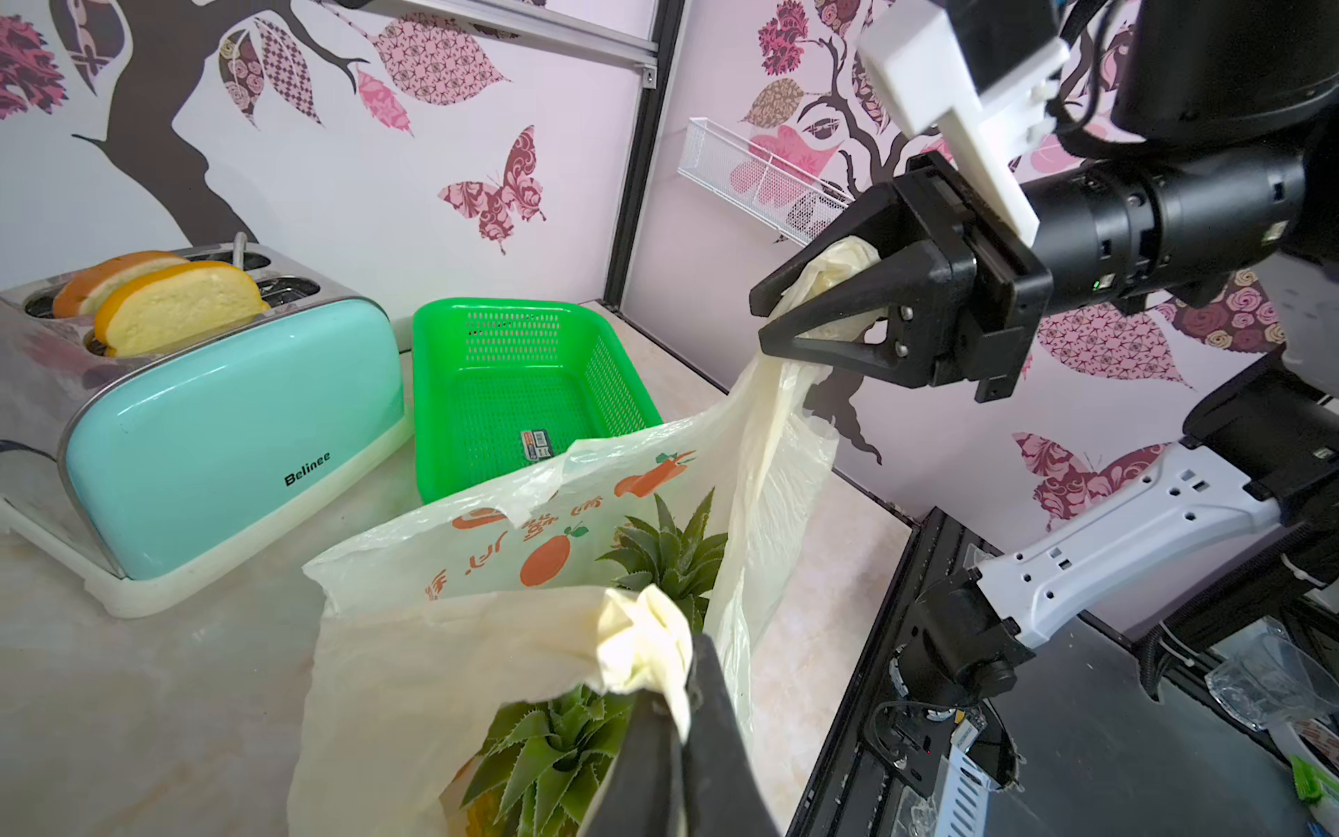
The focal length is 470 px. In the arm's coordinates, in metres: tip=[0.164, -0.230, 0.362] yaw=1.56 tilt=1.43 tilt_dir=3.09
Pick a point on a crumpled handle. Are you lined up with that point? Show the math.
Crumpled handle: at (644, 637)
Spot straight below the gripper: (674, 666)
Gap right in the picture ~ -0.010 m
Gap up in the picture ~ -0.006 m (measured parallel to the ground, though from here the point appears above the landing spot)
Picture right, in the arm's axes = (cos(yaw), sin(yaw)) = (cos(1.56), sin(1.56)) = (0.011, 1.000)
Picture up, in the arm's axes = (-sin(yaw), cos(yaw)) = (-1.000, 0.011)
Move = gap right * picture right + gap up * picture up = -0.010 * (0.011, 1.000) + (-0.006) * (-1.000, 0.011) = (0.006, -0.010) m
Goal = tip + move = (0.164, -0.230) + (0.006, -0.010) = (0.170, -0.240) m
Distance to move = sqrt(0.006**2 + (-0.010)**2) = 0.012 m
Lined up (within 0.02 m)? 0.012 < 0.02, so yes
